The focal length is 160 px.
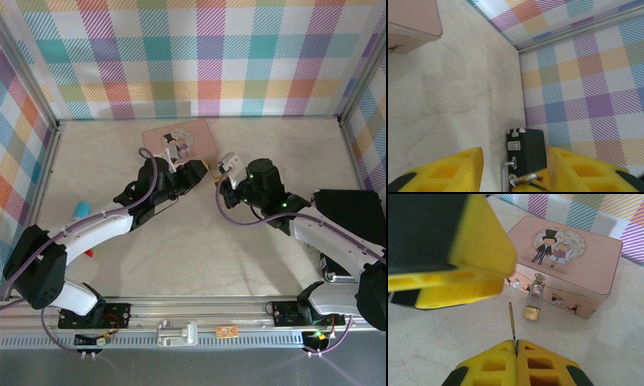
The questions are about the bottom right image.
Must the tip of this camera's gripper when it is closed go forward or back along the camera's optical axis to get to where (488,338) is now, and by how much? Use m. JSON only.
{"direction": "forward", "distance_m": 0.211}

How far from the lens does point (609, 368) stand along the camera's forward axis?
0.270m

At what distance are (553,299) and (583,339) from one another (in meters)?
0.095

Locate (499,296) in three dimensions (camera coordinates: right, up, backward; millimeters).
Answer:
(-34, -14, -362)

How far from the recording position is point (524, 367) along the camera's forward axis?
0.062 m

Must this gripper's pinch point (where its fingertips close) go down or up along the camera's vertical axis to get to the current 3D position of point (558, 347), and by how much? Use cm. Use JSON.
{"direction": "down", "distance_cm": 7.1}

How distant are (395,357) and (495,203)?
613 mm

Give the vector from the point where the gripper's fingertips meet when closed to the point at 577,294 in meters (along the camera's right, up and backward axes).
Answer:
(0.113, 0.028, -0.191)

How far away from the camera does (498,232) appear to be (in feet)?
0.223

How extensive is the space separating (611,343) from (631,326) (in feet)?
0.213

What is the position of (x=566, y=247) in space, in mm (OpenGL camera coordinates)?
(111, 91, -333)

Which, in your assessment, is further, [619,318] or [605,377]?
[619,318]

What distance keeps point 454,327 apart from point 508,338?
4.45 inches

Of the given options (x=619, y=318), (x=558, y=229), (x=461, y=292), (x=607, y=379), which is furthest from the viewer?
(x=558, y=229)

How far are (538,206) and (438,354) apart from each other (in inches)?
22.37

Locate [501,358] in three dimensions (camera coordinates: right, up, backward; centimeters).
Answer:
(-0.6, -3.1, -7.1)

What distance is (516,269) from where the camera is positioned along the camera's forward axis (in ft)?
1.050

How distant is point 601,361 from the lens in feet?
0.906

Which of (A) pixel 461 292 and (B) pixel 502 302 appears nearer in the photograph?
(A) pixel 461 292

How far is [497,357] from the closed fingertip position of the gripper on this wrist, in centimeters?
2.4

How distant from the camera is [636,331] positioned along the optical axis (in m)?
0.308

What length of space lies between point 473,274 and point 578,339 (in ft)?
0.965

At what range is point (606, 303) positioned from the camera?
1.140 feet

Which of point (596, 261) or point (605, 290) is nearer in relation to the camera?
point (605, 290)

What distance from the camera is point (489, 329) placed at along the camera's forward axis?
0.315m

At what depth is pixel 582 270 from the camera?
0.961ft

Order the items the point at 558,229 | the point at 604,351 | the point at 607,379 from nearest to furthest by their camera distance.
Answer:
the point at 607,379, the point at 604,351, the point at 558,229
